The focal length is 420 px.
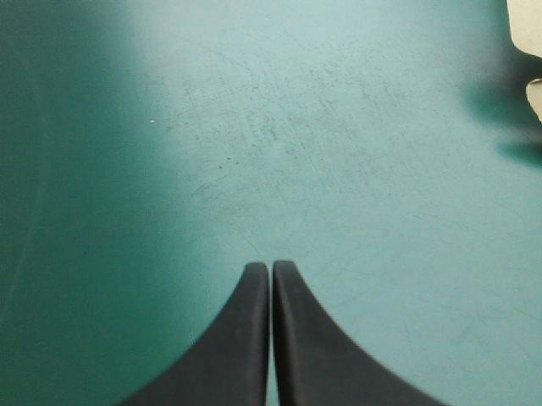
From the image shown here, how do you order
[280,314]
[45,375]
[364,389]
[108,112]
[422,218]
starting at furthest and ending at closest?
[108,112] → [422,218] → [45,375] → [280,314] → [364,389]

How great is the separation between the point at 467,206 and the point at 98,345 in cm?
30.7

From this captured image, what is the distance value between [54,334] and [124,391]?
0.220 feet

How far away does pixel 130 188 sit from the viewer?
1.242 ft

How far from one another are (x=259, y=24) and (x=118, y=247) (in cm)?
35.2

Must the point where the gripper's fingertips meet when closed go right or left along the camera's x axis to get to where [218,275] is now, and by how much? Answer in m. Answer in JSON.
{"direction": "left", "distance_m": 0.039}

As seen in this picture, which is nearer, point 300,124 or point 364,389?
point 364,389

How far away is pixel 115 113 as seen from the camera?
0.445 metres

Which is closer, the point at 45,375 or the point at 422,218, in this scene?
the point at 45,375

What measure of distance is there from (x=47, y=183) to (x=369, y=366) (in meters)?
0.385

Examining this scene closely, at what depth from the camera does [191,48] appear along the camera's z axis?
0.518m

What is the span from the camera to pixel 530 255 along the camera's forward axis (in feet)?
1.069

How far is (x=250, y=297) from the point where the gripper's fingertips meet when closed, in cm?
2.7

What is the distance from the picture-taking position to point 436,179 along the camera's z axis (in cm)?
37.6

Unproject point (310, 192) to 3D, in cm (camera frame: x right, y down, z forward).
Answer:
(3.8, 0.9, 37.1)

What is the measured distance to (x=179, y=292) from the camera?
1.029 ft

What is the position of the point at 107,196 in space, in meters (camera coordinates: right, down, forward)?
(-0.142, 0.013, 0.373)

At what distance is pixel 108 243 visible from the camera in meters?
0.342

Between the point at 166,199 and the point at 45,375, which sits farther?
the point at 166,199

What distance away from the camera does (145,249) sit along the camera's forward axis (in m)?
0.338

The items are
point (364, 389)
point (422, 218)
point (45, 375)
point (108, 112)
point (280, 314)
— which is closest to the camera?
point (364, 389)

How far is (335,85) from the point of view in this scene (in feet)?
1.523

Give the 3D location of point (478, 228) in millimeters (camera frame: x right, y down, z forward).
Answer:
(171, 38, 343)

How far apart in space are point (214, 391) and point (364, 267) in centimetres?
27.7

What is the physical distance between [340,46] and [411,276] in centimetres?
30.7

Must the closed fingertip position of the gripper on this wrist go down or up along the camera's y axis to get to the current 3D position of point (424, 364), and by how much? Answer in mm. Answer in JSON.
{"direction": "down", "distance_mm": 89}

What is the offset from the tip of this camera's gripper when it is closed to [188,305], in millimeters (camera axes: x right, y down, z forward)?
(-59, 59, 187)
